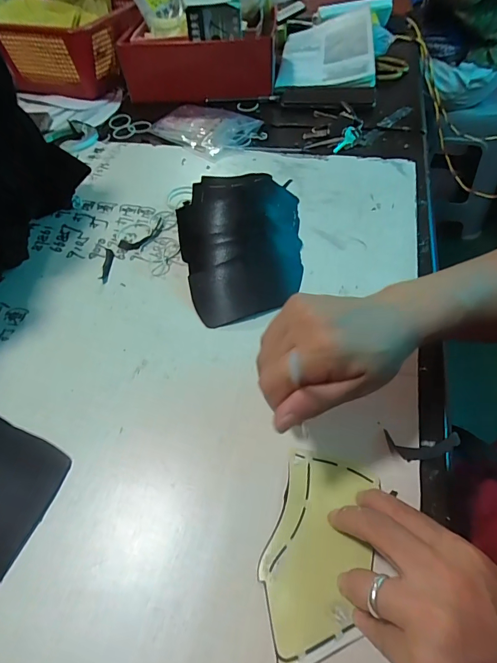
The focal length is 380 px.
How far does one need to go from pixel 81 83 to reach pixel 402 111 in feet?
1.94

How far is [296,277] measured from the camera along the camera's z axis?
16.19 inches

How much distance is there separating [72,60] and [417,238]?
680 millimetres

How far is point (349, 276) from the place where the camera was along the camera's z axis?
1.364ft

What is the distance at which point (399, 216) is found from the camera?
0.47m

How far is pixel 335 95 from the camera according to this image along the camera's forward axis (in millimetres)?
687

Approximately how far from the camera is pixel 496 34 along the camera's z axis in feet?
3.44

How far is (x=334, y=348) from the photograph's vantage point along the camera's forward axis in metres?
0.23

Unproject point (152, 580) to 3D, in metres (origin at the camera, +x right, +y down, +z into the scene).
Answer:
(-0.067, 0.173, 0.261)

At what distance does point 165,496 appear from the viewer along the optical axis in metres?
0.29

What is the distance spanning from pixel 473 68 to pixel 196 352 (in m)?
1.30

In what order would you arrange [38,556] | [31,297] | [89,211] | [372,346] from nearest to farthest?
[372,346]
[38,556]
[31,297]
[89,211]

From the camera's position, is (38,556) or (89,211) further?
(89,211)

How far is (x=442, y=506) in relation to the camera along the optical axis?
1.292 feet

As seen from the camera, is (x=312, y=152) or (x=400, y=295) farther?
(x=312, y=152)

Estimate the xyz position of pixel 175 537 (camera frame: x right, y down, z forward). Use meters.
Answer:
(-0.053, 0.151, 0.277)

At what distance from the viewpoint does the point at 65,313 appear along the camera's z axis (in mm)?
414

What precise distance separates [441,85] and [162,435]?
1308mm

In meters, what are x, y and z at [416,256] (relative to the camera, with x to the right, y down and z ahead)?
(0.194, -0.087, 0.436)

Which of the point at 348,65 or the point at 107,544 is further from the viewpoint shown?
the point at 348,65

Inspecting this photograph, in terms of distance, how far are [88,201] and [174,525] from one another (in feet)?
1.50

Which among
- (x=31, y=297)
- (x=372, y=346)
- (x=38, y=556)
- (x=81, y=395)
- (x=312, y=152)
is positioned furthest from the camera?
(x=312, y=152)

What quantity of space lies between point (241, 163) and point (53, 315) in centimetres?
35.7
